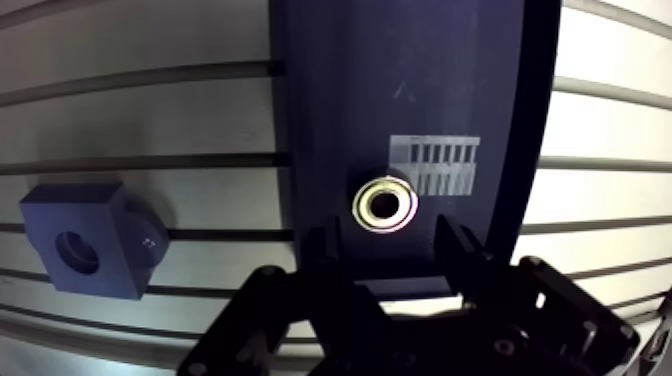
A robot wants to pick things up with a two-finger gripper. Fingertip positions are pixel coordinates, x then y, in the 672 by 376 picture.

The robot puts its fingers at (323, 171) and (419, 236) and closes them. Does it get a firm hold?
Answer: Yes

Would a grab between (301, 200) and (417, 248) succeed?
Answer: No

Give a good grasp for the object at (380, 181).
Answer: [[318, 179], [432, 220]]

